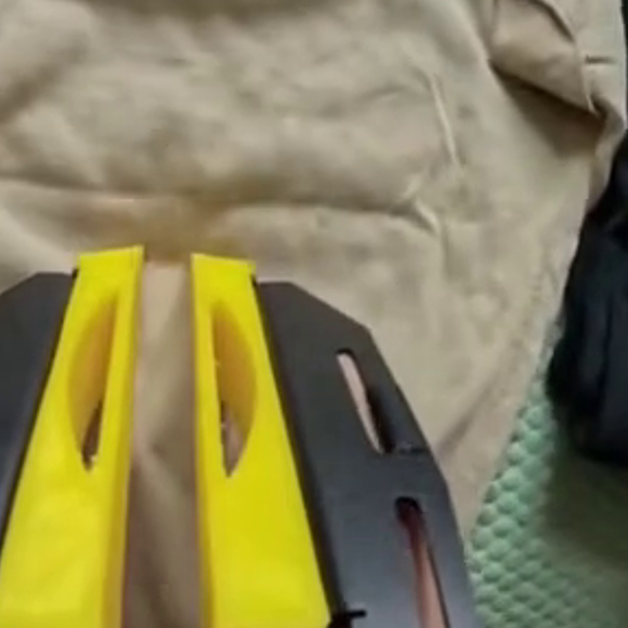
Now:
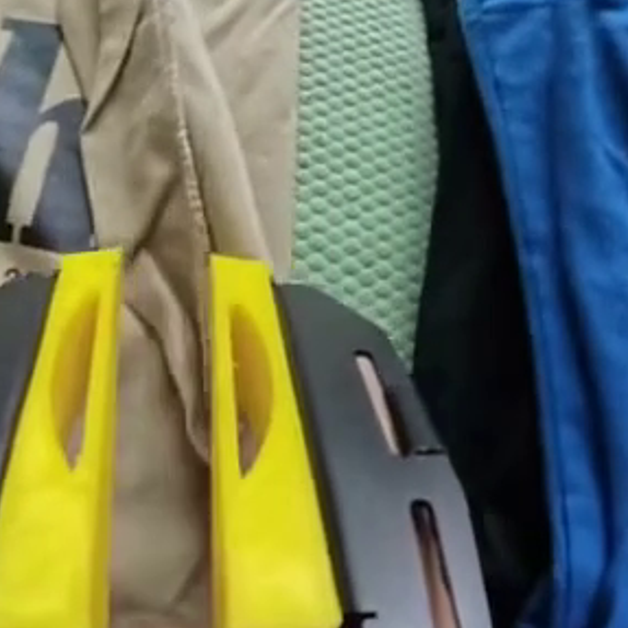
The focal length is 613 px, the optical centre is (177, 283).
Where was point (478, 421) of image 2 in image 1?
out of view
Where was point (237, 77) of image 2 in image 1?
out of view
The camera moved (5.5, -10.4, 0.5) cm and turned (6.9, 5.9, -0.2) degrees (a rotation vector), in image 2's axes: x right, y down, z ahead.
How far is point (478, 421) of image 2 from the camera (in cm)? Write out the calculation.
Same point in image 1: out of view, so can't triangulate
Depth ≈ 17.3 cm
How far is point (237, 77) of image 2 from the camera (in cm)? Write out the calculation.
Same point in image 1: out of view, so can't triangulate
Depth ≈ 23.3 cm
